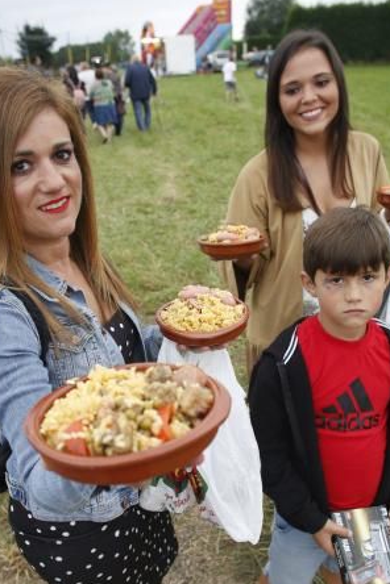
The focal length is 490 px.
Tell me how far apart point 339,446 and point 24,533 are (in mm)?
1088

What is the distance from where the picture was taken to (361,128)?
12.8 meters

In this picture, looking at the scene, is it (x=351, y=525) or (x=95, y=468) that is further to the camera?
(x=351, y=525)

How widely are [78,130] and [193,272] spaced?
4.24 meters

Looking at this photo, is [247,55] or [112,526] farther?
[247,55]

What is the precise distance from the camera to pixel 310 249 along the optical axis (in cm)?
169

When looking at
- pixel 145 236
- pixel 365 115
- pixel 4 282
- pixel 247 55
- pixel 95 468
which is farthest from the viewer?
pixel 247 55

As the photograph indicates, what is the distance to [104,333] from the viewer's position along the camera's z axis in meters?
1.53

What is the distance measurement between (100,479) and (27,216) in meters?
0.81

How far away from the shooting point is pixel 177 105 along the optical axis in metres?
19.0

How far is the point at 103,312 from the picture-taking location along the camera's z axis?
163cm

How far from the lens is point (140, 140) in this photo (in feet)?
45.1

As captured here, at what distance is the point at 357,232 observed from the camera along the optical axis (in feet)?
5.29

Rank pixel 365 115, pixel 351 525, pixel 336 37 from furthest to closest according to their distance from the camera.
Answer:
pixel 336 37
pixel 365 115
pixel 351 525

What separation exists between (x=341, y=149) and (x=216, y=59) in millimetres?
37938

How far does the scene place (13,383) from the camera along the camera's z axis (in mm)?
1087

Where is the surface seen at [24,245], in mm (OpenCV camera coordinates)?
(-489, -130, 1415)

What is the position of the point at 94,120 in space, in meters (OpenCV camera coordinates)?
(-2.69, -4.51, 13.51)

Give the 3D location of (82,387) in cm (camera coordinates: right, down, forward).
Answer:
(-25, 22, 108)

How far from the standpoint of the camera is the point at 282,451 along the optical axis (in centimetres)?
172

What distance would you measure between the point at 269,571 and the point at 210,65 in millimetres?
39170

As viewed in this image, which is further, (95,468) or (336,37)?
(336,37)

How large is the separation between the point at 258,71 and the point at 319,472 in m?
30.6
